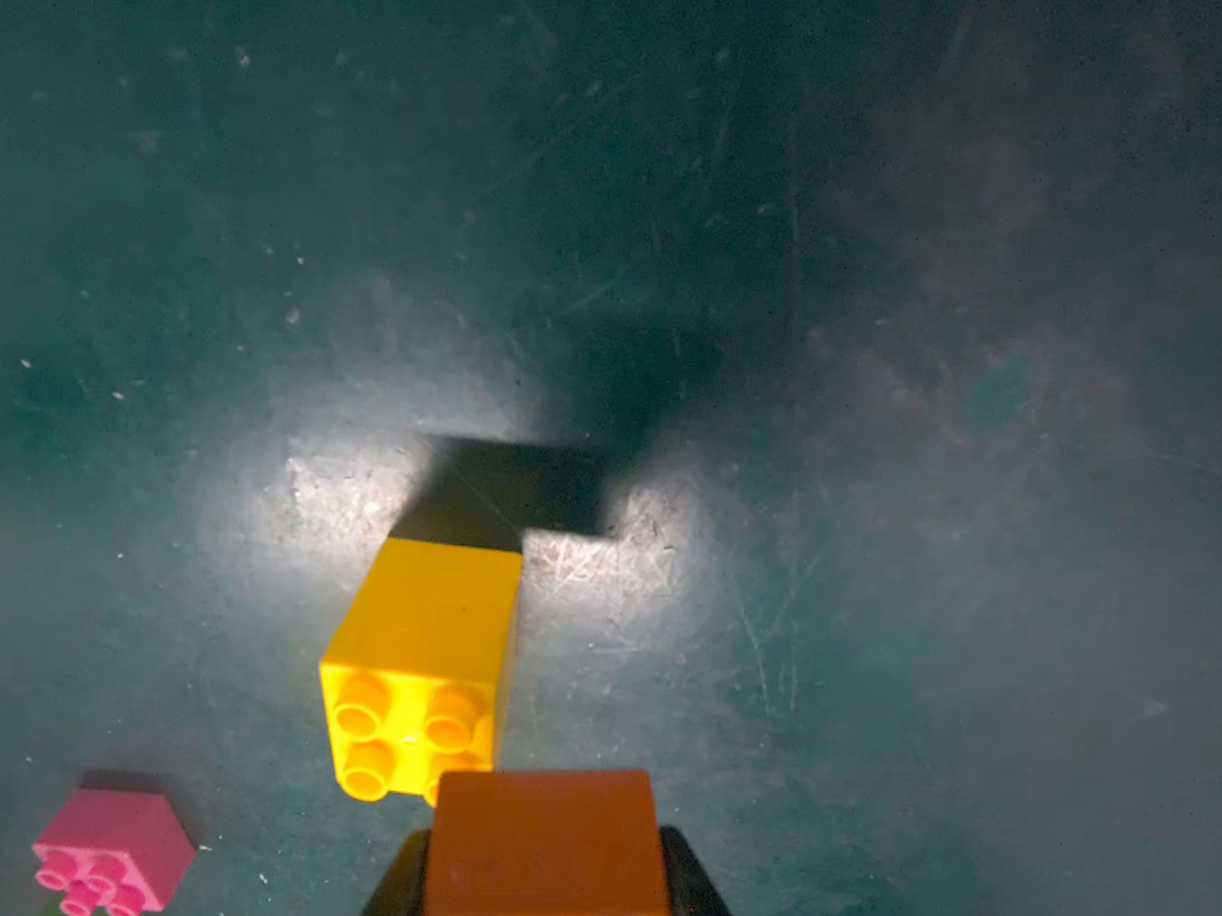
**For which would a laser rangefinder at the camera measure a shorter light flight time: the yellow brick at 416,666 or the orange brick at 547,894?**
the orange brick

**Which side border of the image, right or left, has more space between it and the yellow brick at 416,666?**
right

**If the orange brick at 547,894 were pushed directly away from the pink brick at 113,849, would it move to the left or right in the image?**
right

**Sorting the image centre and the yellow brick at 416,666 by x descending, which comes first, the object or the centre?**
the centre

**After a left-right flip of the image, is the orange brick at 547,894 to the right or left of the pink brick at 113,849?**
left

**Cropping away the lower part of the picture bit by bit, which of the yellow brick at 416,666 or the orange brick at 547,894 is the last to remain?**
the yellow brick

